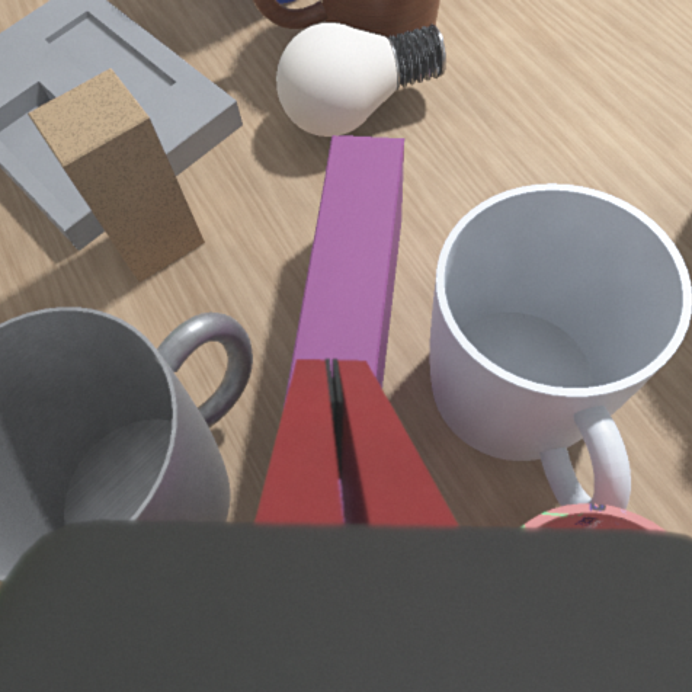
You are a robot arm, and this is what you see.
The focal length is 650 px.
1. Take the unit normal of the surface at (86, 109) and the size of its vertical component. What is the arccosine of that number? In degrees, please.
0 degrees
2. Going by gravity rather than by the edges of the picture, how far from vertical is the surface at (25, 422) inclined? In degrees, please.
3 degrees
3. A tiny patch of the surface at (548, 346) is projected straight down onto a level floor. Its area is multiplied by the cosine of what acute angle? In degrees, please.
0 degrees
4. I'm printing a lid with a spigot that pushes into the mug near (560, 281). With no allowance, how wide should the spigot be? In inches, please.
2.8 in
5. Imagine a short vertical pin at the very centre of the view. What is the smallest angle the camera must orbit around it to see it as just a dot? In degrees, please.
25 degrees
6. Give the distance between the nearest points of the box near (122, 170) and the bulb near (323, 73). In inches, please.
2.7 in
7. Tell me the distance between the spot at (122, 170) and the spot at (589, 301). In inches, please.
7.6 in
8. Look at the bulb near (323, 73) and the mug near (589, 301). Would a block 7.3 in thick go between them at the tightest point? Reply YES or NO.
NO
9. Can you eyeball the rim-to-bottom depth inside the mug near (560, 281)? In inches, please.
3.2 in
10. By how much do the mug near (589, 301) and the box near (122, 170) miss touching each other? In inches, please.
4.9 in
